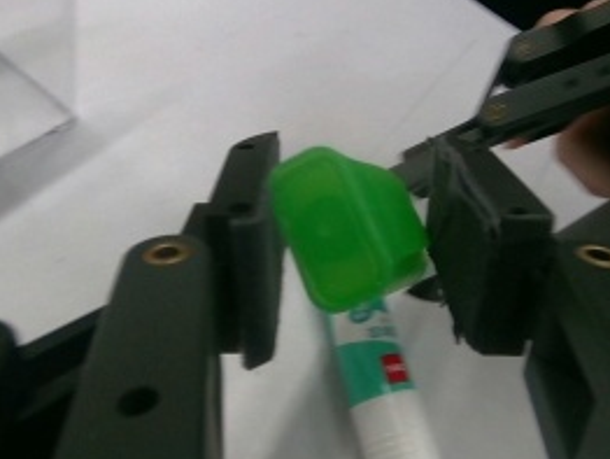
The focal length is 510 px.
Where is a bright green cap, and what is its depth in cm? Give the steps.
Position in the image: (348, 215)
Edges: (319, 148), (379, 294)
Size in pixels = sqrt((379 - 319)^2 + (294 - 148)^2) = 158 px
Actual size ≈ 2.7 cm
Distance = focal length * actual size / size in pixels = 510 * 2.7 / 158 = 8.7 cm
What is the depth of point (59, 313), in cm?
17.4
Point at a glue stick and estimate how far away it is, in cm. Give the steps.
Position in the image: (399, 446)
Edges: (350, 400), (410, 380)
Size in pixels = sqrt((410 - 350)^2 + (400 - 380)^2) = 63 px
Actual size ≈ 2.2 cm
Distance = focal length * actual size / size in pixels = 510 * 2.2 / 63 = 17.8 cm
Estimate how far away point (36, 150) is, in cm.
20.7
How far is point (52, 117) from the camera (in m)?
0.21
